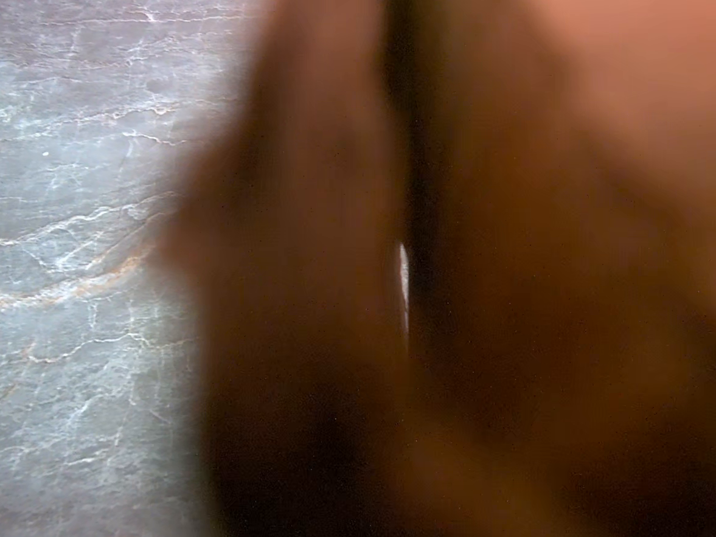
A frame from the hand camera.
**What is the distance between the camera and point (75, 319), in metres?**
Maybe 0.202 m.

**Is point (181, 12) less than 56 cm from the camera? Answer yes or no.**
yes

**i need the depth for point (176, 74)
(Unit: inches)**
Estimated at 11.2 in.

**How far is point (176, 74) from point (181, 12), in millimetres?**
Close to 67 mm.

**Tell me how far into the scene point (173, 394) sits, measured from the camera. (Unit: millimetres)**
179 mm or so.

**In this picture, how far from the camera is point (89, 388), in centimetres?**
Roughly 18.5 cm.

